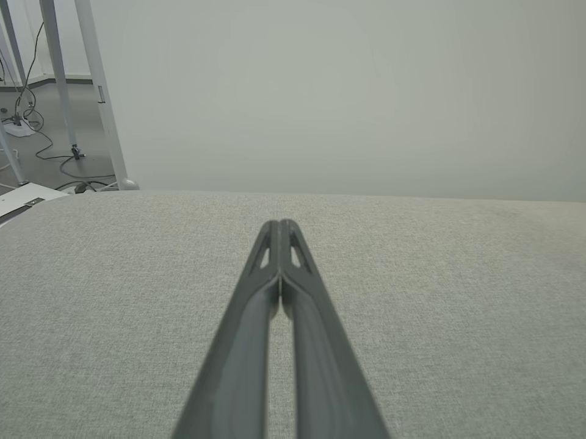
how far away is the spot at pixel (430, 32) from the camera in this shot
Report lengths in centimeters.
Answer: Roughly 46.8 centimeters.
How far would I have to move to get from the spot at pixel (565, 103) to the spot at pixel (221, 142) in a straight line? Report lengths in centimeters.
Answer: They're about 63.4 centimeters apart.
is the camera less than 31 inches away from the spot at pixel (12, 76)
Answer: no
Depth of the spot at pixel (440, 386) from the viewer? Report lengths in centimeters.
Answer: About 21.3 centimeters from the camera.
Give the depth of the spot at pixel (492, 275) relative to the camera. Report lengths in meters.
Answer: 0.313 meters, roughly.
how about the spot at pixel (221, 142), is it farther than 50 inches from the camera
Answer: no
